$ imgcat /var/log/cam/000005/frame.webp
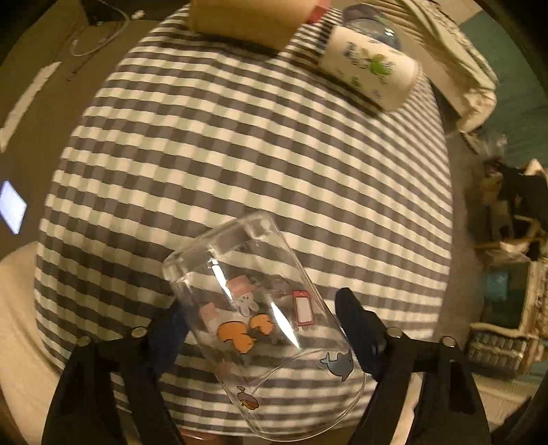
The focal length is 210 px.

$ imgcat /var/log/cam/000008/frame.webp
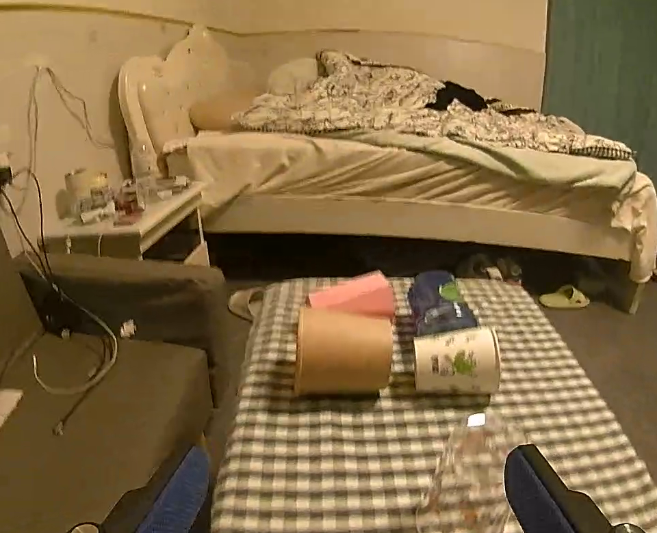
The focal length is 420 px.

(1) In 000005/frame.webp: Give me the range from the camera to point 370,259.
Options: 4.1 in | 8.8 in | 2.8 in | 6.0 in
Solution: 6.0 in
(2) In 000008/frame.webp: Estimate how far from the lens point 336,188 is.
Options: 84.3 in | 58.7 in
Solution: 58.7 in
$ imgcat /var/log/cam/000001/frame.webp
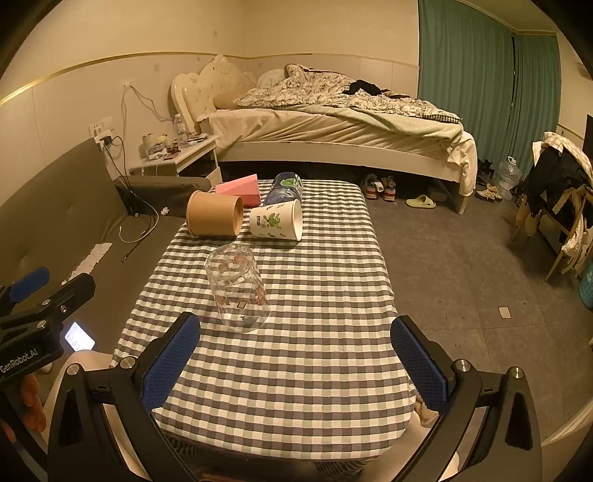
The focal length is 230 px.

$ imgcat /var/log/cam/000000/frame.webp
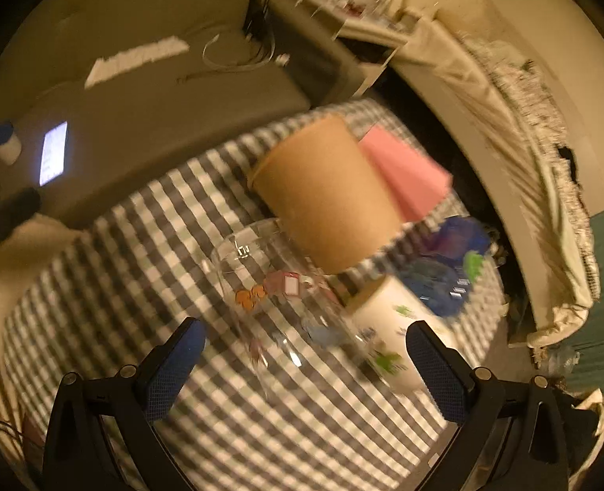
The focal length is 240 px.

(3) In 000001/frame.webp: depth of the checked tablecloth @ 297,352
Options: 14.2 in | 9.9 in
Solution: 9.9 in
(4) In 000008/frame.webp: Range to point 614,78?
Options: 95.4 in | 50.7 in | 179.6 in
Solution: 95.4 in
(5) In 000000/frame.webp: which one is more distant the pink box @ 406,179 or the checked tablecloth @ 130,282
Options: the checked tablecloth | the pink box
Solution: the pink box
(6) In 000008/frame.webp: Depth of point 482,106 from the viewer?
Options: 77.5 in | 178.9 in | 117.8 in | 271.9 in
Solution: 77.5 in
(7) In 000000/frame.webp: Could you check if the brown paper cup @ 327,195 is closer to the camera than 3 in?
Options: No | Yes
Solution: No
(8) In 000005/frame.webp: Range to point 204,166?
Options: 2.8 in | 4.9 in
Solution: 4.9 in
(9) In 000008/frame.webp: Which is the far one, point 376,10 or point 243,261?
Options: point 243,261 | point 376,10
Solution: point 376,10
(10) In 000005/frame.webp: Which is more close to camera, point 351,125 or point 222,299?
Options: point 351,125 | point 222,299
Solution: point 222,299
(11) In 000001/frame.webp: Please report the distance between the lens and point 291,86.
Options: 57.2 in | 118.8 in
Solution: 57.2 in
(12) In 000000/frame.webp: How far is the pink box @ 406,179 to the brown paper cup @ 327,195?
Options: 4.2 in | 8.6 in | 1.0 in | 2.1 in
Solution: 4.2 in
